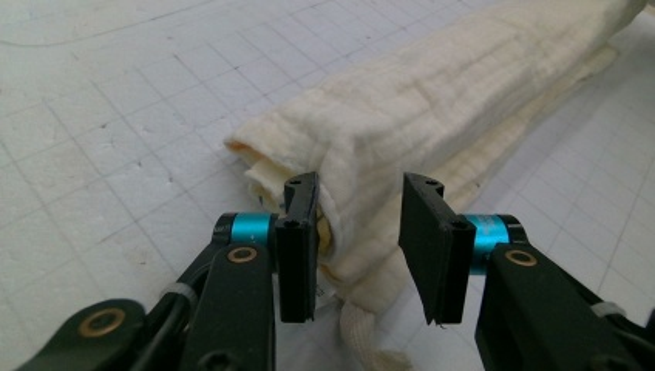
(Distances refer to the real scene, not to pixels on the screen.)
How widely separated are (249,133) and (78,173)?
69 millimetres

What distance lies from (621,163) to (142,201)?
25.2 cm

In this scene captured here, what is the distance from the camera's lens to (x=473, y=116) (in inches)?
5.64

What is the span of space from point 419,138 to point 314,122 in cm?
4.0

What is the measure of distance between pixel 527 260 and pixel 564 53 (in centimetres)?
17.2

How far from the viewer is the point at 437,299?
72mm

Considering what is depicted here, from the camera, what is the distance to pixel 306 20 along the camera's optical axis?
0.685 ft

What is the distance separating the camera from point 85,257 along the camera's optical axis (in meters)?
0.11

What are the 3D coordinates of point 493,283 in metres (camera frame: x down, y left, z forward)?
(0.020, -0.034, 0.068)

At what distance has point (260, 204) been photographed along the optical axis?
12.6 cm

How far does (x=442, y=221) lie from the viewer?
7.3cm

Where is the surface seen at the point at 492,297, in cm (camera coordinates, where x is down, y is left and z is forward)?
(2.3, -3.4, 6.8)

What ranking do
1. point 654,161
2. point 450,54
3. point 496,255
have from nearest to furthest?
1. point 496,255
2. point 450,54
3. point 654,161

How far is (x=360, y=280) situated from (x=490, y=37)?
0.468 ft

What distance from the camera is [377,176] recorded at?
0.11 m

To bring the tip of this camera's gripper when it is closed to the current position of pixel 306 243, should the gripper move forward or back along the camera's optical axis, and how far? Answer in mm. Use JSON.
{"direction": "back", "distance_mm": 43}

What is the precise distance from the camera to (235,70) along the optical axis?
17.2 centimetres

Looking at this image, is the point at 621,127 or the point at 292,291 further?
the point at 621,127

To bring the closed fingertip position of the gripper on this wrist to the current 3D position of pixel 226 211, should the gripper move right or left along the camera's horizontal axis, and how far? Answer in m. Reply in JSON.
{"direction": "left", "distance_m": 0.048}

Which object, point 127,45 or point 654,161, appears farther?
point 654,161

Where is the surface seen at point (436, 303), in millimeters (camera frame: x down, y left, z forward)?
(26, -24, 73)

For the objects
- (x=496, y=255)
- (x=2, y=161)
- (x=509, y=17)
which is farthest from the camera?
(x=509, y=17)

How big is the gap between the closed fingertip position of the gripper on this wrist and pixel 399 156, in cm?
2.4

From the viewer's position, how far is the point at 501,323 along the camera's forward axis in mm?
66

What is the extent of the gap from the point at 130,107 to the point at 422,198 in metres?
0.13

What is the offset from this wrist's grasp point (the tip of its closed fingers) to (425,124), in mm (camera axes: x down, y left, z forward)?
(-31, -28, 16)
